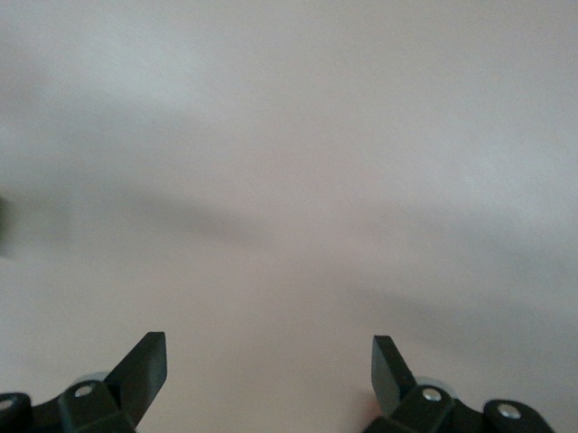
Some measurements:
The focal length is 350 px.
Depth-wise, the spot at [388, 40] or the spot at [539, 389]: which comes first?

The spot at [388, 40]

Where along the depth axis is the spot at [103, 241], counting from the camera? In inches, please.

14.1 inches

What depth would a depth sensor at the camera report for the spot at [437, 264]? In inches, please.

13.5 inches

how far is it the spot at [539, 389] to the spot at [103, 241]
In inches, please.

18.9 inches

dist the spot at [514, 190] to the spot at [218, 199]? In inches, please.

11.0 inches

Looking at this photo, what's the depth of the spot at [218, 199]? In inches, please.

13.5 inches

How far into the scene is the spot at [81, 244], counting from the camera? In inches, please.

14.2 inches

